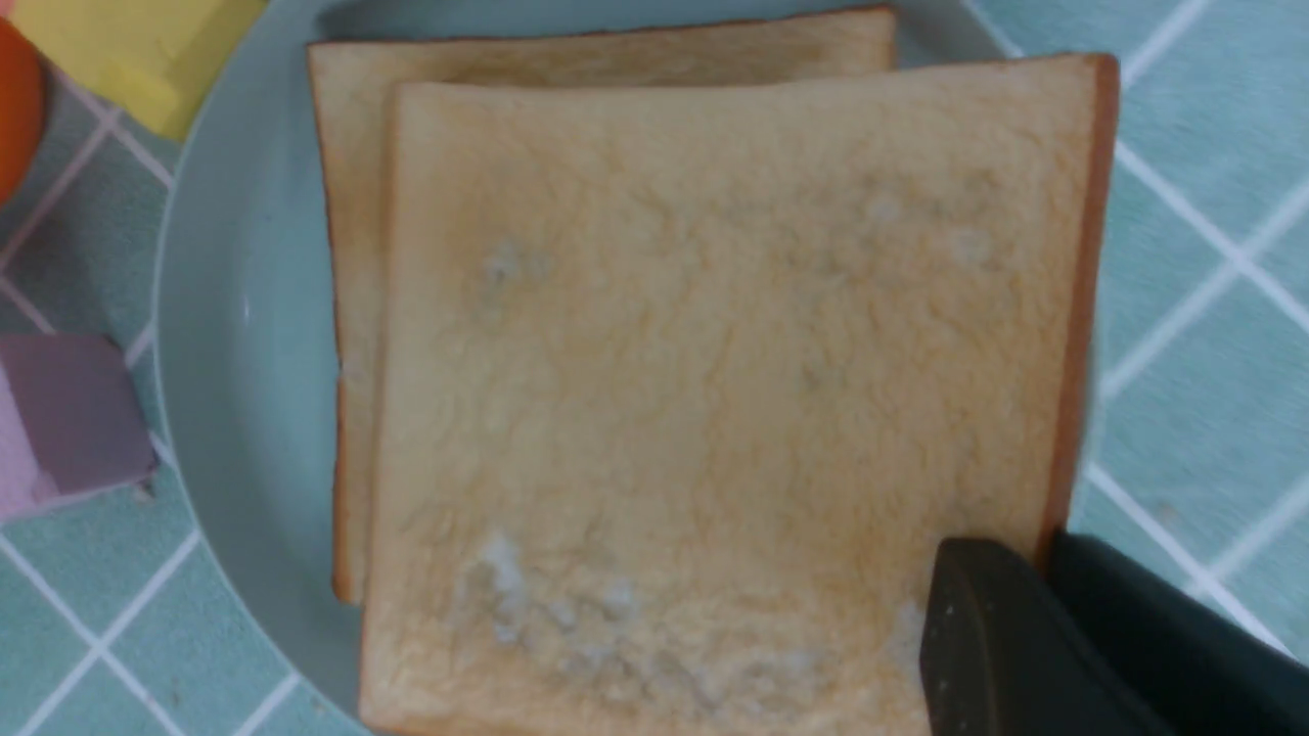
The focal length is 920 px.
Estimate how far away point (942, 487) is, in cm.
12.0
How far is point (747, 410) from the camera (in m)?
0.126
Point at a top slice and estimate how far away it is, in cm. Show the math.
Location: (717, 388)
Opposite edges: (380, 396), (1083, 396)
Apparent size = 1083 - 380 = 703 px
True size ≈ 9.7 cm
Distance from the camera = focal length × true size / apparent size = 920 × 9.7 / 703 = 12.7 cm
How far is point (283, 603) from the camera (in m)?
0.199
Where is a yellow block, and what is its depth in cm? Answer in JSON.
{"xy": [133, 51], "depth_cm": 18.4}
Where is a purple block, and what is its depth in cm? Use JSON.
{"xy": [60, 419], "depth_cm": 19.8}
